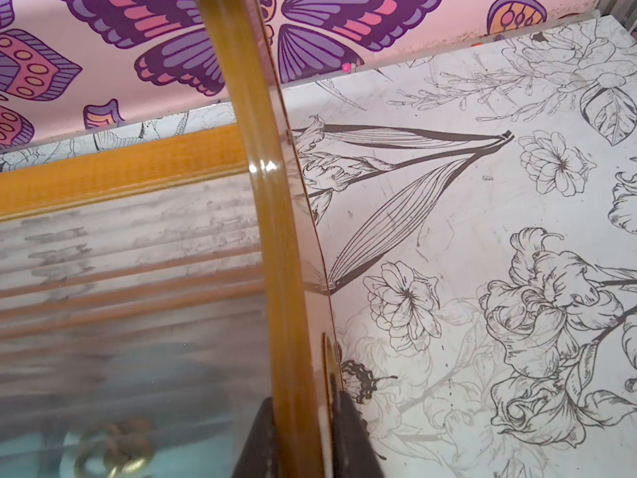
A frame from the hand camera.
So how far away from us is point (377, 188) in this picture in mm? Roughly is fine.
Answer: 319 millimetres.
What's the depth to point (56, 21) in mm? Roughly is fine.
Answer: 322 millimetres.
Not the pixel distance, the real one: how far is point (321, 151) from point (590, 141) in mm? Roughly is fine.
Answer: 240 millimetres.
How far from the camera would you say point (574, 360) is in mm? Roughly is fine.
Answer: 245 millimetres.
